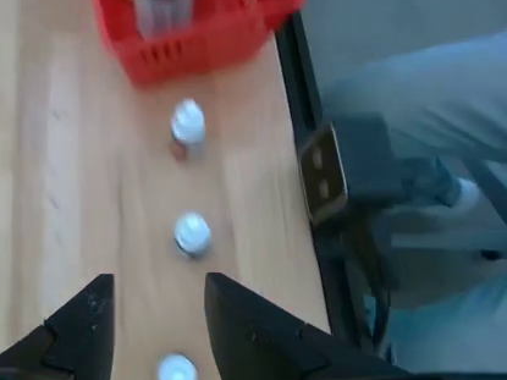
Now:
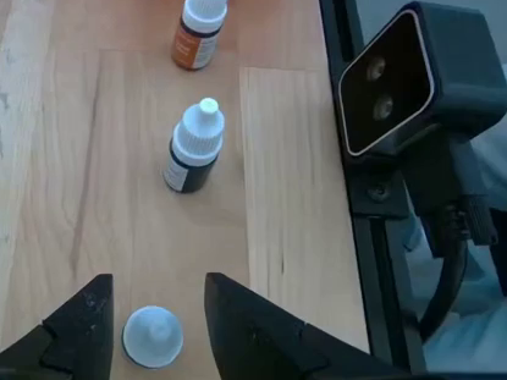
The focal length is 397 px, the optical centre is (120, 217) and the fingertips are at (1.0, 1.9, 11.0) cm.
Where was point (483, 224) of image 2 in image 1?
[391, 278]
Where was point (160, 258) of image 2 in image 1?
[179, 316]
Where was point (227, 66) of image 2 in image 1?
[213, 152]
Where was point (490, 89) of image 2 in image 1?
[383, 182]
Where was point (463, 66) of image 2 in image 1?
[366, 168]
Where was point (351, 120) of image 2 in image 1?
[308, 190]
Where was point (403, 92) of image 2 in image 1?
[334, 182]
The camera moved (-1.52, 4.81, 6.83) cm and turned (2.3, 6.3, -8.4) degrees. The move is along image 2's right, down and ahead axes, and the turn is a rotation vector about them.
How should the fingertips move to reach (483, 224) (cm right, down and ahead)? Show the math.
In image 1: (391, 278)
Lens distortion: small
Corrected for the turn = (391, 278) rotated by (-2.3, -6.3, 8.4) degrees = (321, 324)
Disparity in x = 321 − 483 = -162 px
Pixels from centre = 321 − 120 = 201 px
Depth = (focal length × move right − pixels from centre × move ahead) / disparity = (397 × (-1.52) − 201 × 6.83) / (-162) = (-603.44 − 1372.83) / (-162) = -1976.27 / (-162) = 12.2 cm
Right of the camera = (x − centre x) × depth / focal length = (483 − 120) × 12.2 / 397 = 11.2 cm
Down from the camera = (y − centre y) × depth / focal length = (224 − 217) × 12.2 / 397 = 0.2 cm
Offset = (right, down, depth) − fingertips = (11.2, 0.2, 12.2) − (1.0, 1.9, 11.0) = (10.2, -1.7, 1.2) cm
Between the fingers? no
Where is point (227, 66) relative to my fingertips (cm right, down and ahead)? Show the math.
In image 1: (213, 152)
Lens distortion: small
Corrected for the turn = (213, 152) rotated by (-2.3, -6.3, 8.4) degrees = (175, 180)
Disparity in y = 180 − 66 = 114 px
Pixels from centre = 180 − 217 = -37 px
Depth = (focal length × move down − pixels from centre × move ahead) / disparity = (397 × 4.81 − (-37) × 6.83) / 114 = (1909.57 − (-252.71)) / 114 = 2162.28 / 114 = 19.0 cm
Right of the camera = (x − centre x) × depth / focal length = (227 − 120) × 19.0 / 397 = 5.1 cm
Down from the camera = (y − centre y) × depth / focal length = (66 − 217) × 19.0 / 397 = -7.2 cm
Offset = (right, down, depth) − fingertips = (5.1, -7.2, 19.0) − (1.0, 1.9, 11.0) = (4.1, -9.1, 8.0) cm
Between the fingers? no
